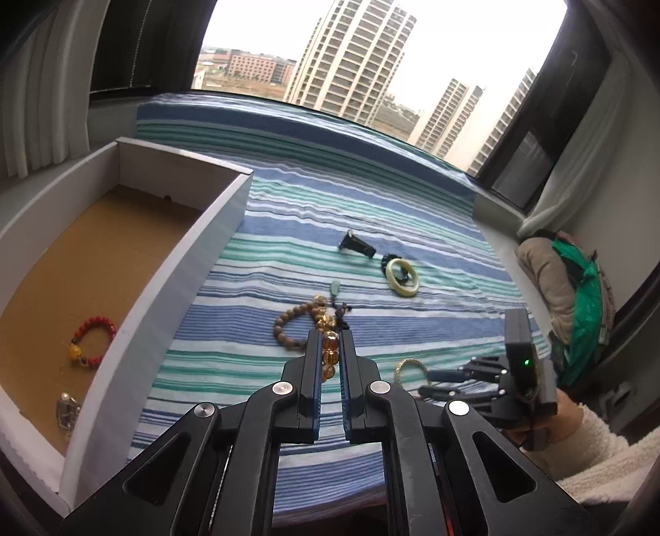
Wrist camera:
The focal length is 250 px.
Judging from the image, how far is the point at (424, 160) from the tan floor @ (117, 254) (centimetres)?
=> 93.7 cm
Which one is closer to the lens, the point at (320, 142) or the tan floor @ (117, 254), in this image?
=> the tan floor @ (117, 254)
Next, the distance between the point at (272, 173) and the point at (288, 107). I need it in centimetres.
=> 27.2 cm
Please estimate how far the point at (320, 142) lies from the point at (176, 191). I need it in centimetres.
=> 44.4 cm
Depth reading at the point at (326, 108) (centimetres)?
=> 73.5 cm
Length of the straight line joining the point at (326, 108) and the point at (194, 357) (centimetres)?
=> 82.7 cm
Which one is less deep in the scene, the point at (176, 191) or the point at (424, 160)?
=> the point at (176, 191)
